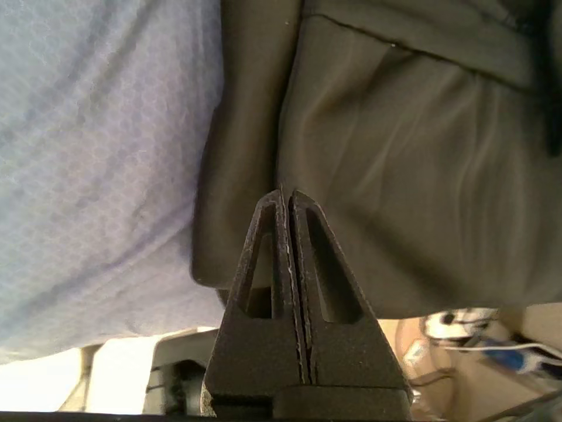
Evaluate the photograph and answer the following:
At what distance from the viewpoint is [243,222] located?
0.216 meters

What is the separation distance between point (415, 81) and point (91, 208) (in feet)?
0.741

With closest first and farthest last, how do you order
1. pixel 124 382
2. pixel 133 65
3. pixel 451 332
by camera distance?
1. pixel 133 65
2. pixel 124 382
3. pixel 451 332

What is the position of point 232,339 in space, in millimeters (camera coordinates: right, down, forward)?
(-10, 26, 78)

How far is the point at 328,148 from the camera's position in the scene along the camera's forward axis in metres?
0.249

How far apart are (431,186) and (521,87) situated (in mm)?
122

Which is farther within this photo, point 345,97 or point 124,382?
point 124,382

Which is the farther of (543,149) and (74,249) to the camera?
(543,149)

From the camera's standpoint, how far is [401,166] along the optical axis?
0.287 metres

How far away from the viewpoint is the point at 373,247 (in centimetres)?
30.5

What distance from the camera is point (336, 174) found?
0.859 ft

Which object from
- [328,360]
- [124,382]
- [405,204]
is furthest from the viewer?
[124,382]

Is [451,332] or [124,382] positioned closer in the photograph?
[124,382]

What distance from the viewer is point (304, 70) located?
21.7 centimetres

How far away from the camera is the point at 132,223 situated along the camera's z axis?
0.225m

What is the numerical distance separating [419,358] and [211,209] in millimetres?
1296

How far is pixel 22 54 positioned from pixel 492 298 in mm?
412

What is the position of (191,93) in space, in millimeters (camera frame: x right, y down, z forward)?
(-53, -69, 222)

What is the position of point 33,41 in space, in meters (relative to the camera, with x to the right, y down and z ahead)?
(-0.130, -0.089, 0.191)

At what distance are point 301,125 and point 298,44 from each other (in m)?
0.044

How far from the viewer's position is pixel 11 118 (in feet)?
0.633

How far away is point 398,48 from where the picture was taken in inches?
10.35

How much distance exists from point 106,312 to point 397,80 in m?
0.247
